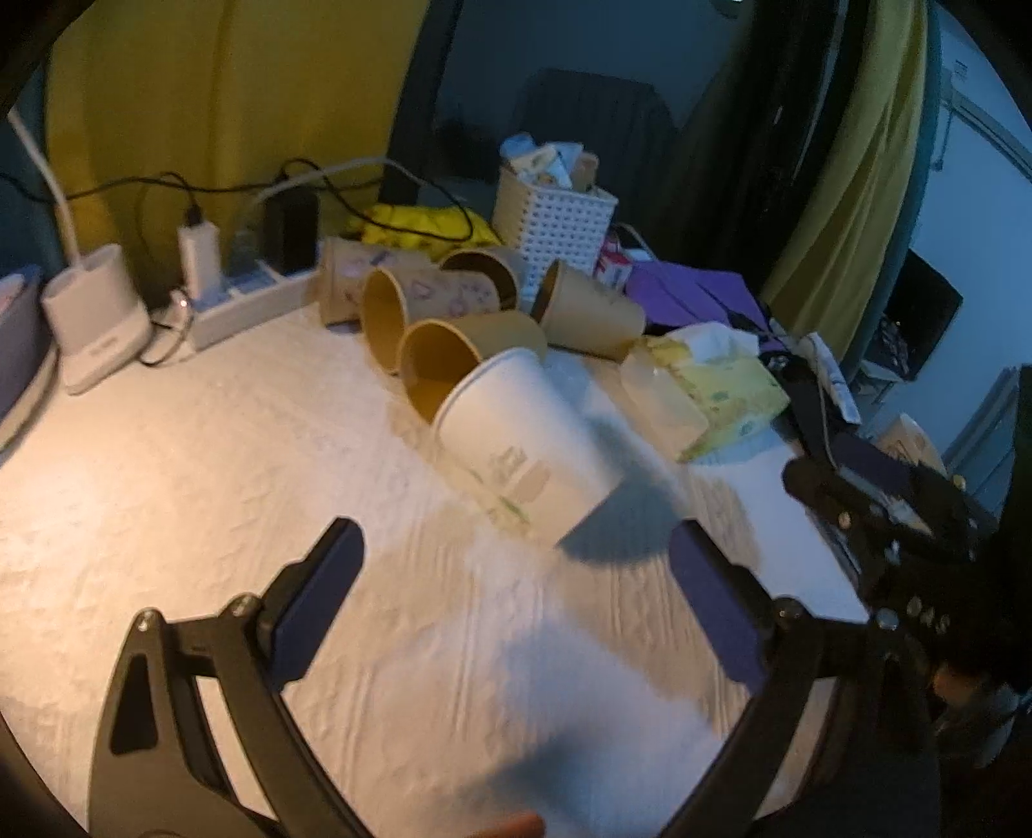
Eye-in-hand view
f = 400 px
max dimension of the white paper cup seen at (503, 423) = 8 cm
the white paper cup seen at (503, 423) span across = 6 cm
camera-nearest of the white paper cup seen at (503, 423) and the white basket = the white paper cup
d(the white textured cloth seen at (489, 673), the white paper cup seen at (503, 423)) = 12 cm
